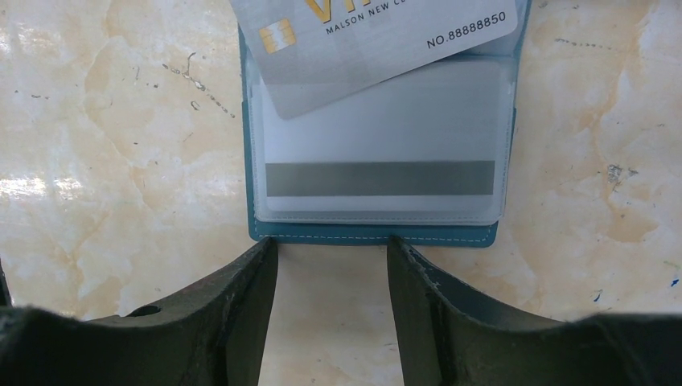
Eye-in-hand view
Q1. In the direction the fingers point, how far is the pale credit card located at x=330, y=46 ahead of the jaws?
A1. Around 0.036m

